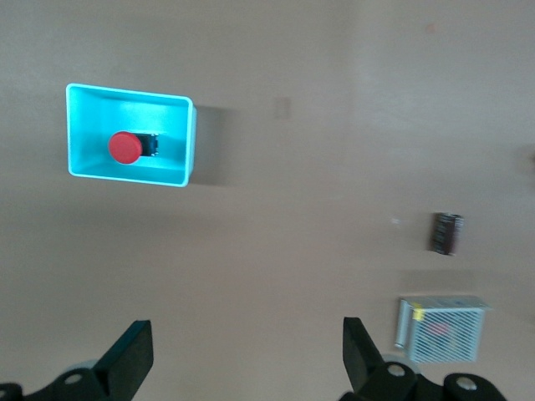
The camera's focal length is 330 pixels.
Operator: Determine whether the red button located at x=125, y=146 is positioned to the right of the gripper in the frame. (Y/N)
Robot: N
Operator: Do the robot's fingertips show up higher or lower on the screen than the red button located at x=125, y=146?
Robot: Lower
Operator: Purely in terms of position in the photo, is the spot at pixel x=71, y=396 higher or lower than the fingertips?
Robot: Lower
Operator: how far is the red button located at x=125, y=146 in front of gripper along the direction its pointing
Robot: About 225 millimeters
